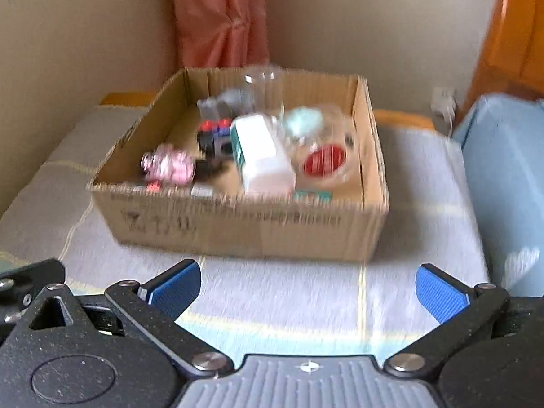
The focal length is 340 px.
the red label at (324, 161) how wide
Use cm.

4.6cm

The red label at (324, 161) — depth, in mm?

319mm

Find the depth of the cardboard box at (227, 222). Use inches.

10.1in

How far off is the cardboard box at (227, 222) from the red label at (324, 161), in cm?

11.3cm

